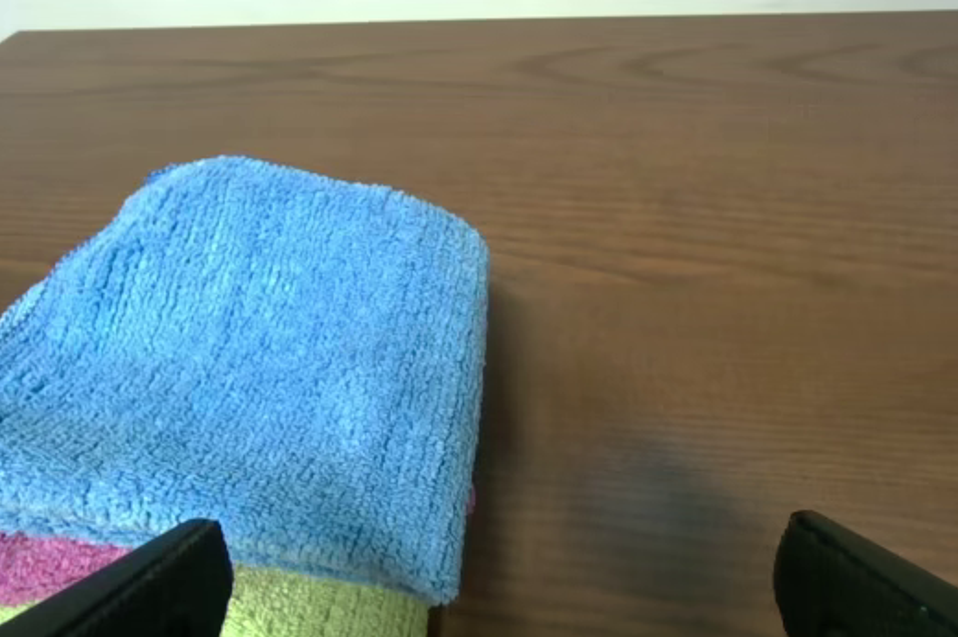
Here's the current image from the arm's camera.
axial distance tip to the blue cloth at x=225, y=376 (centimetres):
7
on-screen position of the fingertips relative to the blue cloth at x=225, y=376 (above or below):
below
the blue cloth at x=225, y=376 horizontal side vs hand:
left
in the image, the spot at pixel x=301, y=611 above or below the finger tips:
below
